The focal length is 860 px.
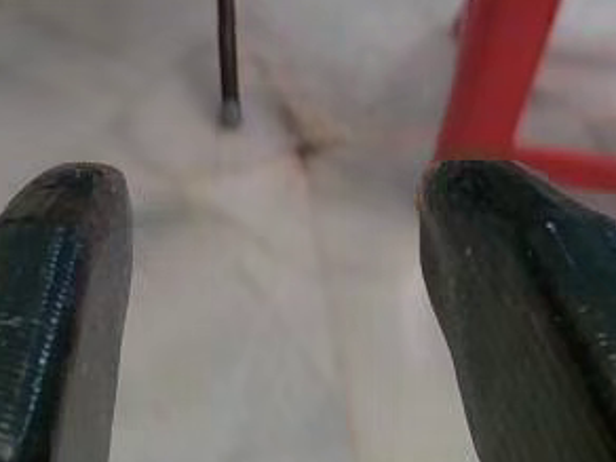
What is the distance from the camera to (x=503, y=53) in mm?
724

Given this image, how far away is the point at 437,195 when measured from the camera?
97 mm

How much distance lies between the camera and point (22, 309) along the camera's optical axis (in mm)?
64

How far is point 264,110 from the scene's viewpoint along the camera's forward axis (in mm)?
1016

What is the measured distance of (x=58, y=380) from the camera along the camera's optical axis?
2.39 inches

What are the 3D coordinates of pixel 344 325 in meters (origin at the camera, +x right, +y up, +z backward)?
(0.034, -0.089, -0.856)

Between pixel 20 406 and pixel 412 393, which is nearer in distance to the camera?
pixel 20 406

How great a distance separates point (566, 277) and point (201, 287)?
829 millimetres

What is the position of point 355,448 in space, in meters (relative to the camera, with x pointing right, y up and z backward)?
(0.039, -0.188, -0.793)

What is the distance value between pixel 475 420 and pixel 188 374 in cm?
76.4

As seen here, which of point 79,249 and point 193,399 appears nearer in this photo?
point 79,249

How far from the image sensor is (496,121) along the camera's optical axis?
776 millimetres

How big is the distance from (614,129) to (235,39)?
42.9 cm

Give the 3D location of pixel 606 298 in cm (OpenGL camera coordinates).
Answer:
(2.2, -0.5, -6.8)

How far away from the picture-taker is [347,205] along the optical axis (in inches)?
36.82

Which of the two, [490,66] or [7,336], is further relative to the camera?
[490,66]

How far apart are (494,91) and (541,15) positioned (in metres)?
0.086

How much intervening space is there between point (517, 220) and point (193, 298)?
818mm

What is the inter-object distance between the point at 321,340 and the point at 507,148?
251 mm

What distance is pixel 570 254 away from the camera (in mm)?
73

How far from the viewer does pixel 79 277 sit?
0.069 m
